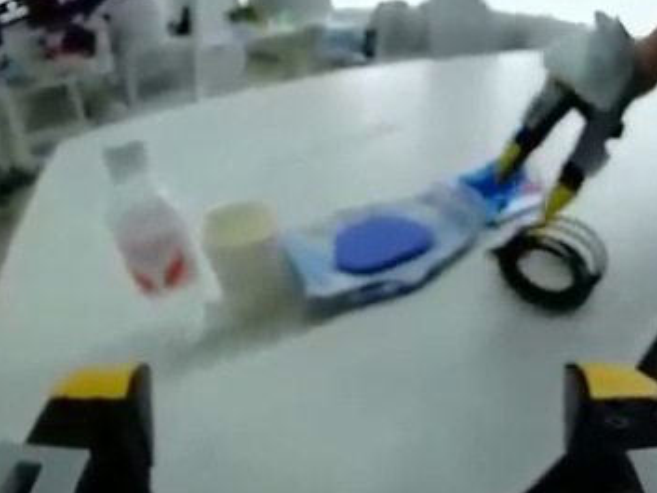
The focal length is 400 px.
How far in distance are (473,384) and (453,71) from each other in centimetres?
116.6

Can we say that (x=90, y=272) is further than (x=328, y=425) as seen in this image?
Yes

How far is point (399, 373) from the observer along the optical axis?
0.936 ft

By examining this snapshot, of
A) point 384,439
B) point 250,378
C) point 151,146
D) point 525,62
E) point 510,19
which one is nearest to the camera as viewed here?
point 384,439

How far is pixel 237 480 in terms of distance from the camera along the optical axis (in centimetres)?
22.1

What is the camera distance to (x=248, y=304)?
0.338m

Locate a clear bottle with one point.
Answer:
[146, 227]

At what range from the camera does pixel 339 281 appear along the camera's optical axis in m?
0.355

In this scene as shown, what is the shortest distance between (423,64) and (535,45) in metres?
1.663

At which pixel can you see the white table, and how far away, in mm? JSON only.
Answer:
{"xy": [354, 399], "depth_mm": 270}

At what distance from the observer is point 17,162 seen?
2662 millimetres

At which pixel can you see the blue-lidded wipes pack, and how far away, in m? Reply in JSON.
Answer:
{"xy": [384, 246], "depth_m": 0.395}

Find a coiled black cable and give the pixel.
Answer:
[557,263]

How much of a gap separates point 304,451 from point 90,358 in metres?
0.216

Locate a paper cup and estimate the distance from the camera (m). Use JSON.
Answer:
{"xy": [250, 257], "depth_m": 0.308}

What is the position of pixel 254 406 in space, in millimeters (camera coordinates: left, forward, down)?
(55, 271, 118)

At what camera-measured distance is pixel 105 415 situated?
7.9 cm

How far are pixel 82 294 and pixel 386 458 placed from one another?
13.95 inches

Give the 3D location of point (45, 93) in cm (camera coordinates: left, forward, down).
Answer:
(178.8, 186.5, -88.0)

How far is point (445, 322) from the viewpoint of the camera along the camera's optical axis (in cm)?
32.2

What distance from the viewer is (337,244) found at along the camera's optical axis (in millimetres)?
401

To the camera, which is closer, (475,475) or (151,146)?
(475,475)
